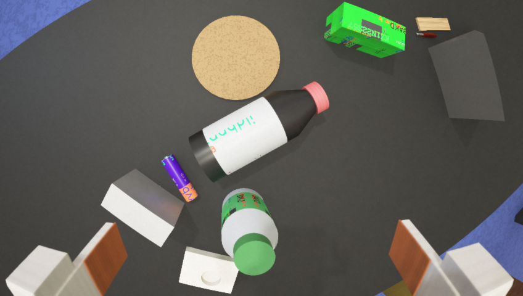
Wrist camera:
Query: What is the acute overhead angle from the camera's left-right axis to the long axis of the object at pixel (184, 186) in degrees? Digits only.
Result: 61
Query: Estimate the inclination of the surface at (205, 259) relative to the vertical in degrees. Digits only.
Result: 89
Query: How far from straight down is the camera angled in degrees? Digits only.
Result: 11
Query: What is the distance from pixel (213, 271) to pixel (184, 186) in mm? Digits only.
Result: 113
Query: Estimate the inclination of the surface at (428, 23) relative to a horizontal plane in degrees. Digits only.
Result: 0
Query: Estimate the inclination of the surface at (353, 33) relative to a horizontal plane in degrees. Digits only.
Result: 89
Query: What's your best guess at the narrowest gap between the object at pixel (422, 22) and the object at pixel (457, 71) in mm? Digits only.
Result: 13
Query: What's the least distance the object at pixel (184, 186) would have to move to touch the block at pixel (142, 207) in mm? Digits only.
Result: 6
